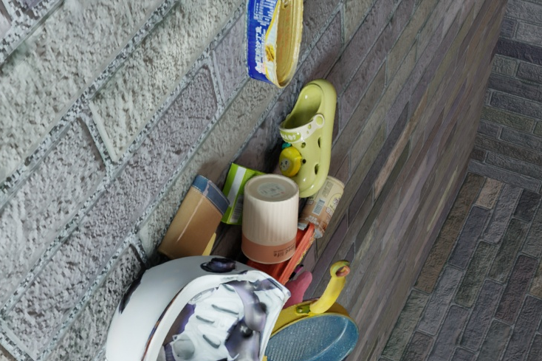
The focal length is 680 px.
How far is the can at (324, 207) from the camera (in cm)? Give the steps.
Endpoints: (342, 182), (314, 237)
True span ≈ 12.2 cm
Span in the image = √((342 − 314)² + (237 − 182)²) = 62 px
Depth = focal length × true span / span in the image = 680 × 12.2 / 62 = 133.8 cm
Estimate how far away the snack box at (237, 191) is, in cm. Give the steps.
Endpoints: (248, 168), (222, 221)
True span ≈ 9.1 cm
Span in the image = √((248 − 222)² + (221 − 168)²) = 59 px
Depth = focal length × true span / span in the image = 680 × 9.1 / 59 = 104.9 cm
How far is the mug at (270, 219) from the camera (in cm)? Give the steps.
Endpoints: (271, 173), (267, 264)
True span ≈ 13.4 cm
Span in the image = √((271 − 267)² + (264 − 173)²) = 91 px
Depth = focal length × true span / span in the image = 680 × 13.4 / 91 = 100.1 cm
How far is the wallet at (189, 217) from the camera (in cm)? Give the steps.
Endpoints: (210, 180), (171, 259)
True span ≈ 11.7 cm
Span in the image = √((210 − 171)² + (259 − 180)²) = 88 px
Depth = focal length × true span / span in the image = 680 × 11.7 / 88 = 90.4 cm
